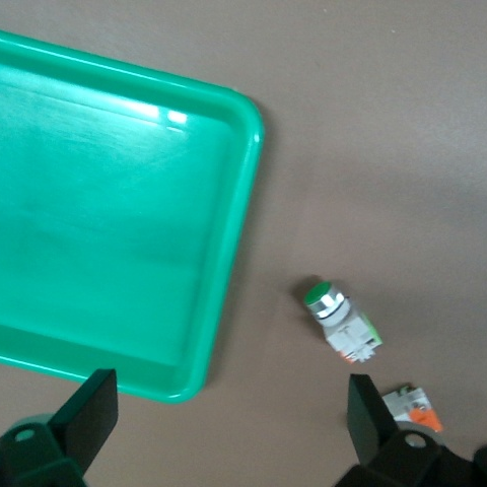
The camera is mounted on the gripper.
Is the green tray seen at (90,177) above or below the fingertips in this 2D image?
above
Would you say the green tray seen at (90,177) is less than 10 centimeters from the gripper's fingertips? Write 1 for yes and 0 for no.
0
